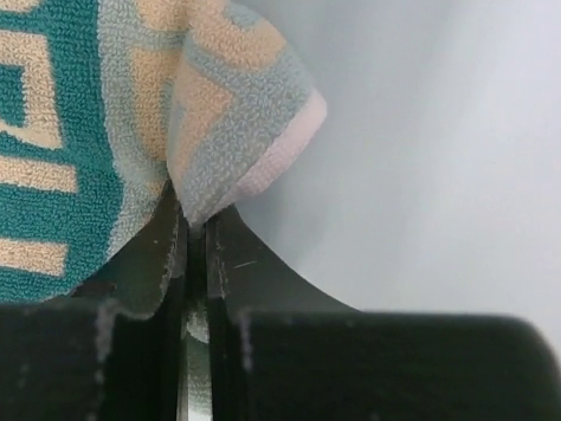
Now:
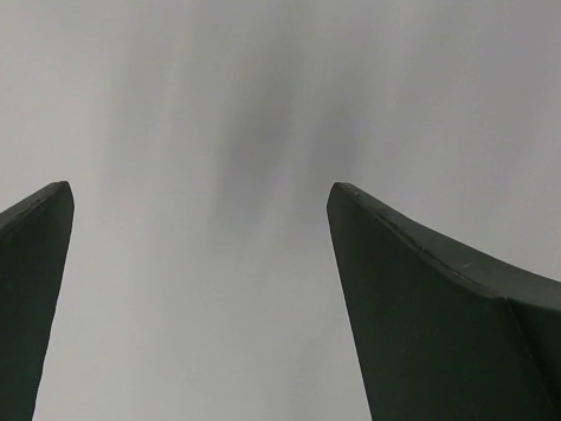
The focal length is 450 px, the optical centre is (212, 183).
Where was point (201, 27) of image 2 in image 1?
out of view
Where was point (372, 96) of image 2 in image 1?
out of view
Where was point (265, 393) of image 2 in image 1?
out of view
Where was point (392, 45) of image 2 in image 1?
out of view
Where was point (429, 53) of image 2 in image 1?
out of view
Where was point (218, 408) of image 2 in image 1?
out of view
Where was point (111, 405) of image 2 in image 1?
out of view
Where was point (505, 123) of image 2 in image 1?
out of view
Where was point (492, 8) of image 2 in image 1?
out of view
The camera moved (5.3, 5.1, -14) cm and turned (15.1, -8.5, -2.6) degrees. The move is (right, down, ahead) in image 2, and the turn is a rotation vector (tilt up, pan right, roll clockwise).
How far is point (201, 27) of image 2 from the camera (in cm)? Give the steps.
Match in image 1: out of view, so can't triangulate
Depth ≈ 30.0 cm
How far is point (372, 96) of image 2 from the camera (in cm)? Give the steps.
Match in image 1: out of view, so can't triangulate
Depth ≈ 26.8 cm
